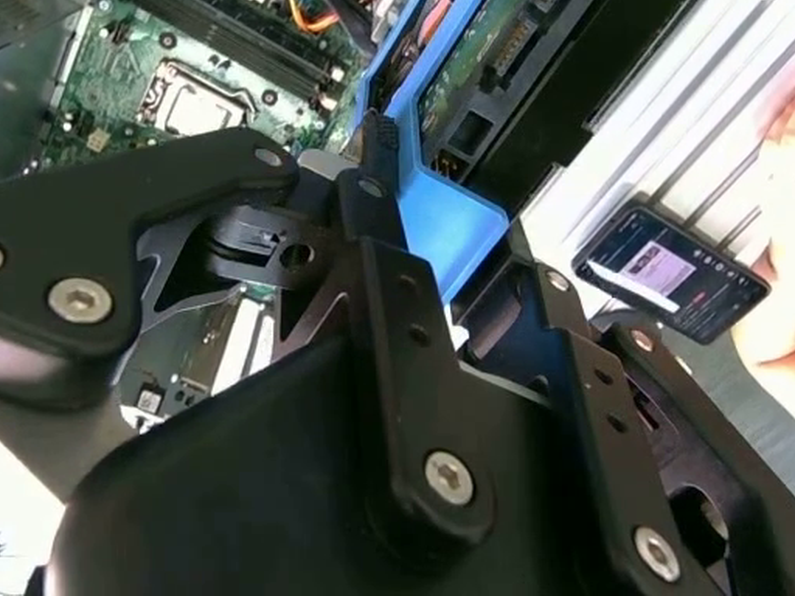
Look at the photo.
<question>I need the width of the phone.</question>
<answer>78 millimetres</answer>
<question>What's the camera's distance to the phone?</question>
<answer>496 millimetres</answer>
